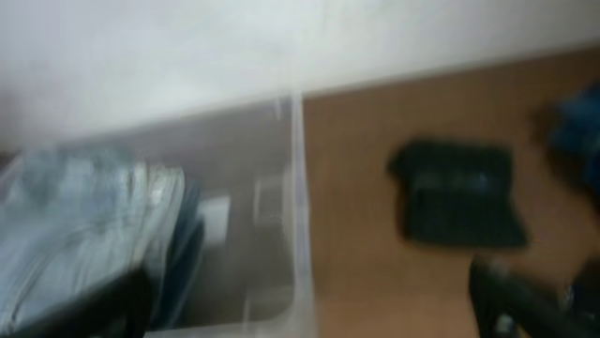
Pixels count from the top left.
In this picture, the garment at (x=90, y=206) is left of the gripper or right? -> left
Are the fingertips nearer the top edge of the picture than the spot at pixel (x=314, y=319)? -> yes
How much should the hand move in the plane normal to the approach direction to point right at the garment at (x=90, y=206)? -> left 24.4 centimetres; down 11.6 centimetres
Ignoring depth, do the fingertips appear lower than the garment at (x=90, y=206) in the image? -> yes
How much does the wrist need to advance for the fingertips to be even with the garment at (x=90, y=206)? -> 22.9 centimetres
